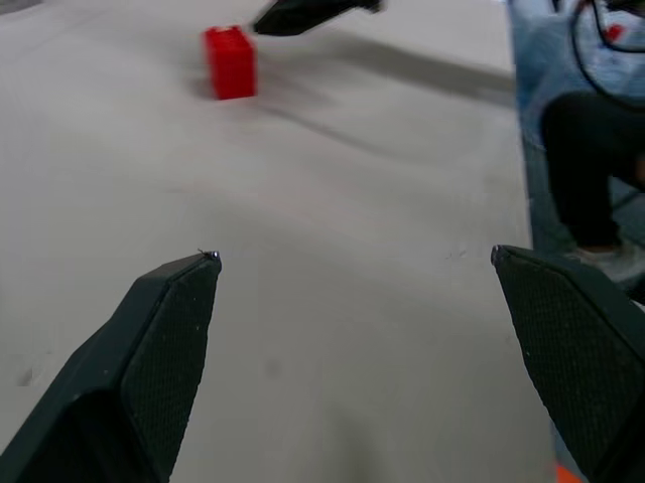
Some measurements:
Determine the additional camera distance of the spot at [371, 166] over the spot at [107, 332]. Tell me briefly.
Around 0.203 m deeper.

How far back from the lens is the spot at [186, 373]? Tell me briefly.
I'd say 0.078 m.

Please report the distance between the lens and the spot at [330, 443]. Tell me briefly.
The camera is 0.141 m from the spot at [330, 443].

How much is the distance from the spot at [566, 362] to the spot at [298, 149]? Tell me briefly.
About 0.226 m.

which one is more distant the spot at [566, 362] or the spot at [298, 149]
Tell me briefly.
My answer is the spot at [298, 149].

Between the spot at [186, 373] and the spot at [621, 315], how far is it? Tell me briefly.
Around 0.078 m.

